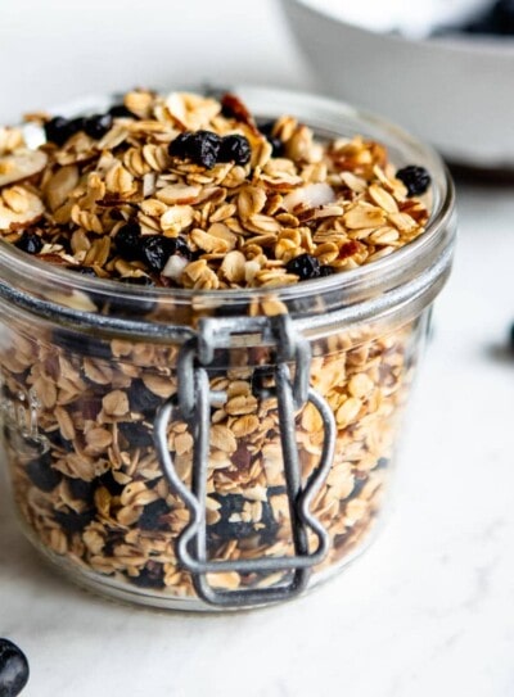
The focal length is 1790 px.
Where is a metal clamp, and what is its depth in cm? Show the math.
Pixel: (201, 424)
Edges: (242, 318), (252, 603)
Apparent size = sqrt((252 - 242)^2 + (603 - 318)^2) = 285 px
Actual size: about 6.1 cm
Distance = focal length * actual size / apparent size = 1790 * 6.1 / 285 = 38.3 cm
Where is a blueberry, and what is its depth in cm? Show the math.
Pixel: (197, 148)
Edges: (170, 144), (219, 150)
Apparent size = sqrt((219 - 170)^2 + (150 - 144)^2) = 49 px
Actual size: about 1.2 cm
Distance = focal length * actual size / apparent size = 1790 * 1.2 / 49 = 43.8 cm
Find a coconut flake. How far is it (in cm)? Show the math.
Pixel: (309, 197)
Edges: (283, 203), (333, 190)
Apparent size = sqrt((333 - 283)^2 + (203 - 190)^2) = 52 px
Actual size: about 1.2 cm
Distance = focal length * actual size / apparent size = 1790 * 1.2 / 52 = 41.3 cm
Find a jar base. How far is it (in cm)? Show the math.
Pixel: (170, 600)
Edges: (52, 569), (370, 546)
Apparent size = sqrt((370 - 52)^2 + (569 - 546)^2) = 319 px
Actual size: about 7.8 cm
Distance = focal length * actual size / apparent size = 1790 * 7.8 / 319 = 43.8 cm
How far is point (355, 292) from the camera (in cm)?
39.7
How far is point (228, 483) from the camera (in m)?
0.407
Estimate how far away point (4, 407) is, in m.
0.435
